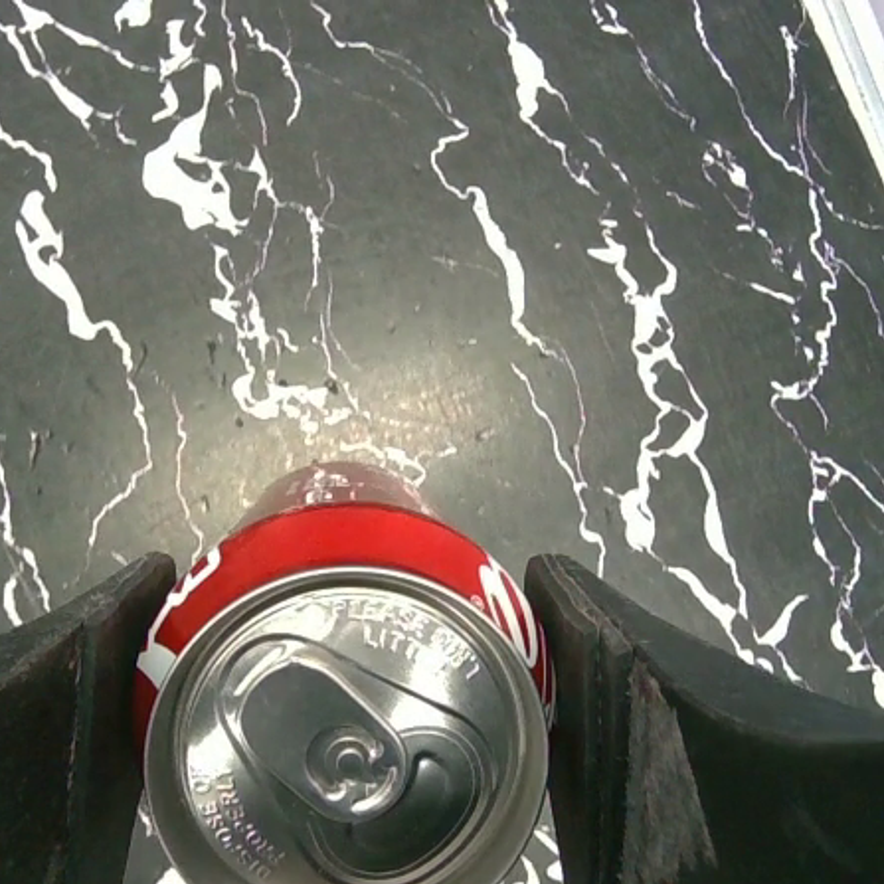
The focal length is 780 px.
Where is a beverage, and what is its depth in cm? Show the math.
Location: (343, 683)
Opposite edges: (186, 574), (501, 874)
Span in pixels = √((501 - 186)² + (874 - 574)²) = 435 px
True span ≈ 6.2 cm
Distance from the camera = focal length · true span / span in pixels = 780 · 6.2 / 435 = 11.1 cm
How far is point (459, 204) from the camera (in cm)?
27.1
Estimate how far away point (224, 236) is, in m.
0.263
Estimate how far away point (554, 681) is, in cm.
13.2
